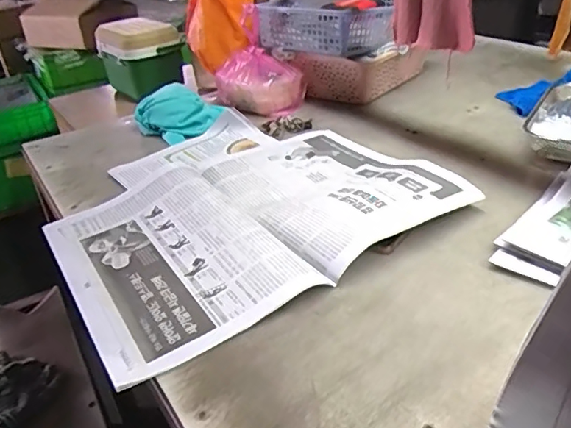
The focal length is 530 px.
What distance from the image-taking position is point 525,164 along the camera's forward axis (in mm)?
861

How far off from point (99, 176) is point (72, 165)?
9.3 cm

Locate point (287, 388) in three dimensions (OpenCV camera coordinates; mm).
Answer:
(2, 168, 512)

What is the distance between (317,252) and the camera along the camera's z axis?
27.08 inches

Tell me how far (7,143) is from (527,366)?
7.872ft

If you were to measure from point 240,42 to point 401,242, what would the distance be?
742 mm

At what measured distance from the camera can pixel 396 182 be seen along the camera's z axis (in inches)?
30.69

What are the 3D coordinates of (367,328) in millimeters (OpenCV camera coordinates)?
(88, 123, 571)

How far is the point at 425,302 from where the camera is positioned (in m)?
0.600

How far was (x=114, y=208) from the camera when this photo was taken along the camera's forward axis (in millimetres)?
864

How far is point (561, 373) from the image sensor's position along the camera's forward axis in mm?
308

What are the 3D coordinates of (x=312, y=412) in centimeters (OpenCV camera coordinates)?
(2.4, 18.0, 48.2)

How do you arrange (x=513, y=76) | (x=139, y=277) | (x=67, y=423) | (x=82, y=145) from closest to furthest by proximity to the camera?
(x=139, y=277)
(x=67, y=423)
(x=82, y=145)
(x=513, y=76)

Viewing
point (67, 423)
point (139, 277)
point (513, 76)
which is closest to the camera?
point (139, 277)

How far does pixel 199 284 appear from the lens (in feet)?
2.203

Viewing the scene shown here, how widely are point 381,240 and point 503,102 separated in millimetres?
594

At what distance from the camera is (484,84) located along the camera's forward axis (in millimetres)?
1185

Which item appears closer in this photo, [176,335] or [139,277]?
[176,335]

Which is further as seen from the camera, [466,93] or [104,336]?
[466,93]

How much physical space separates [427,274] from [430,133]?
0.427 m

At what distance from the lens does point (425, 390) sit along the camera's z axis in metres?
0.492

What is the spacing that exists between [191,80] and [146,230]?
3.558ft

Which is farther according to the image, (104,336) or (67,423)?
(67,423)
